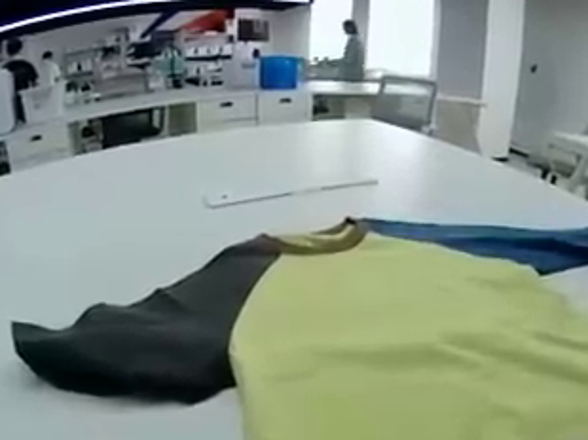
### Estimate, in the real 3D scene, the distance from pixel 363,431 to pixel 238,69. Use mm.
3094 millimetres

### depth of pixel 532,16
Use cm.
407.3 centimetres

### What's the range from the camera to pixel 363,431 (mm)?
212 millimetres

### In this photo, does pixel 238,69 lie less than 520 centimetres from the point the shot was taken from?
Yes

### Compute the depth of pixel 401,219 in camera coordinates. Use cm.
53.5 centimetres

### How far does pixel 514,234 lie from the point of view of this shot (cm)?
47.4 centimetres

